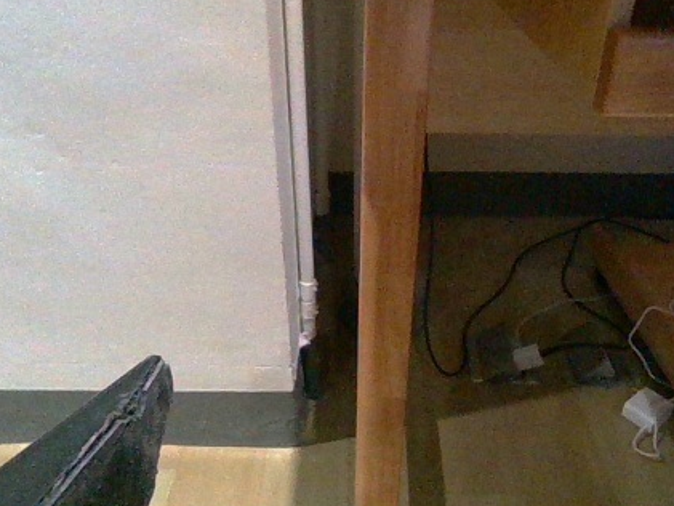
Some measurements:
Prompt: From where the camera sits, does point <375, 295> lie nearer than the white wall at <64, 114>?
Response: yes

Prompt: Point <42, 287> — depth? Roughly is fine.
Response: 0.83 metres

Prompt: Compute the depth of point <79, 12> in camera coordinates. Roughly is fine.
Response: 0.65 metres

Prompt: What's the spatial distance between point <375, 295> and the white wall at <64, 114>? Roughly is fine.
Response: 0.45 metres

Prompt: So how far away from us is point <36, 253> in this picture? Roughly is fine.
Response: 0.80 metres

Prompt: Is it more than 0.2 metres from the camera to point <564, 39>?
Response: yes

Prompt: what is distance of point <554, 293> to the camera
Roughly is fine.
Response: 1.31 metres

